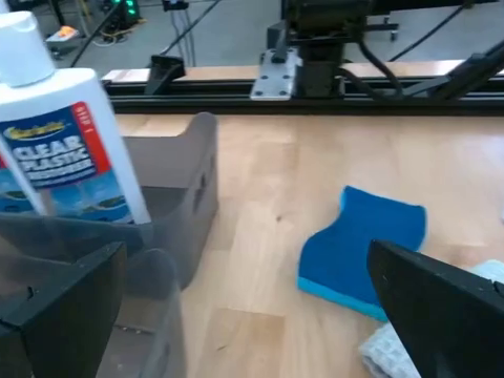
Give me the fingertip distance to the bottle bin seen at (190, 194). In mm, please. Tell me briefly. The bottle bin seen at (190, 194) is 113 mm away.
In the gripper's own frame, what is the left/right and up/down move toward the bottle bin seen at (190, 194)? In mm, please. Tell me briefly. The gripper should go 25 mm left and 20 mm down.
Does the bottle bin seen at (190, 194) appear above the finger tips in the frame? Yes.
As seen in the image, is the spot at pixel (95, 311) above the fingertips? No.
